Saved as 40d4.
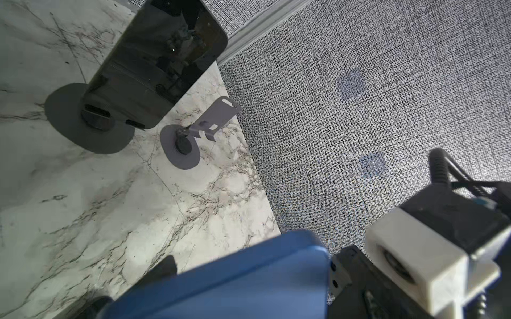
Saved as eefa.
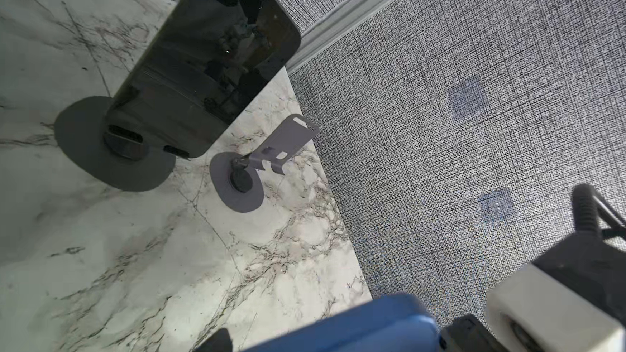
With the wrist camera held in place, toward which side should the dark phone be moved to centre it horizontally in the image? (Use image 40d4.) right
